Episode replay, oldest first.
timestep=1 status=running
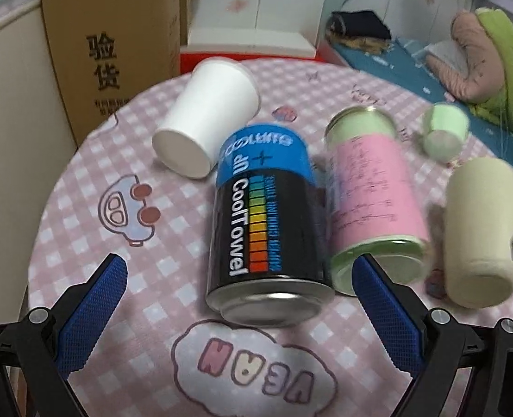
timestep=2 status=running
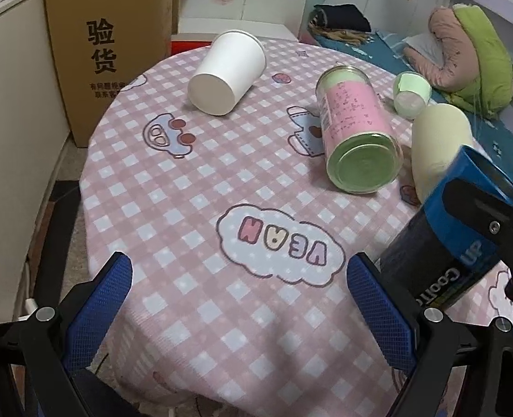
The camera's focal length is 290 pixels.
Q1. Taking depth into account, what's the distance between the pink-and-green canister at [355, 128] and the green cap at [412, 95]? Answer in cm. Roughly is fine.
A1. 20 cm

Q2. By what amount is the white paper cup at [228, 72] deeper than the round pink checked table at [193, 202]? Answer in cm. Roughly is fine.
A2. 4 cm

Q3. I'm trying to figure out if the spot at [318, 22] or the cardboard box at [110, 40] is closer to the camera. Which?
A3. the cardboard box at [110, 40]

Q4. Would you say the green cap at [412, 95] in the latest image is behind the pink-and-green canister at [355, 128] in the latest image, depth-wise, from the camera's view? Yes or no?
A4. yes

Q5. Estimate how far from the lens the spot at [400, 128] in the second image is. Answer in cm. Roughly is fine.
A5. 34 cm

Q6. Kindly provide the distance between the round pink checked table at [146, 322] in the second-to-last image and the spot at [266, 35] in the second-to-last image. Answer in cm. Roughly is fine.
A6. 149 cm

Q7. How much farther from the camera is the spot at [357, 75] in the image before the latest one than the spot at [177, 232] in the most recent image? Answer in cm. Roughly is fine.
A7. 20 cm

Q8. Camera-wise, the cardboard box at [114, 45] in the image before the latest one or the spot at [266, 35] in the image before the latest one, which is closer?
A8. the cardboard box at [114, 45] in the image before the latest one

